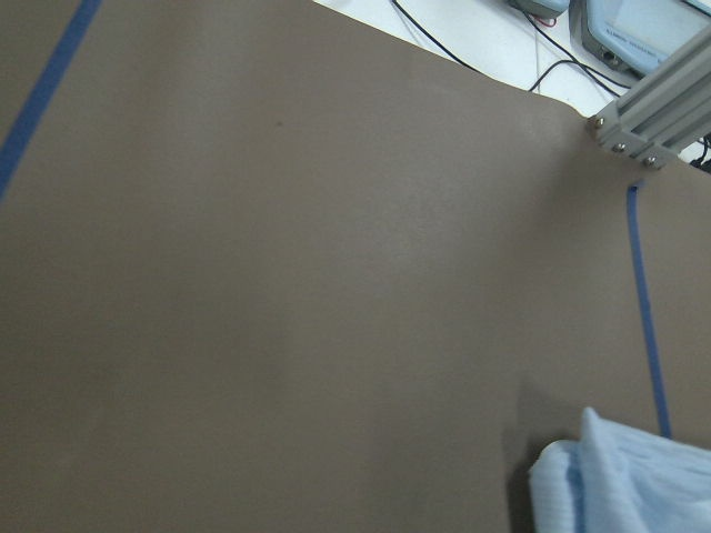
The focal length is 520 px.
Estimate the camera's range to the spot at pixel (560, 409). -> 30.7 centimeters
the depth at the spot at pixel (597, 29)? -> 65.5 centimeters
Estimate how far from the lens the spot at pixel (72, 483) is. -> 20.6 centimeters
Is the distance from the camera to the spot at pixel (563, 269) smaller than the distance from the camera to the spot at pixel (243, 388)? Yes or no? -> no
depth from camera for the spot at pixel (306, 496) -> 23.6 centimeters
